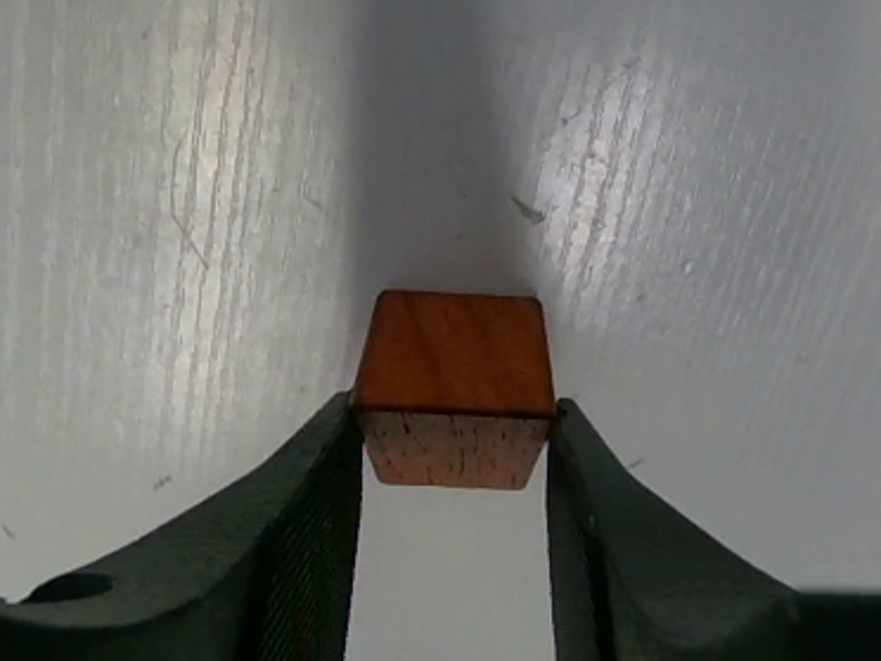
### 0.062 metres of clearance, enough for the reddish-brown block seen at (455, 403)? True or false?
True

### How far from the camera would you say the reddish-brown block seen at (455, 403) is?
Roughly 143 millimetres.

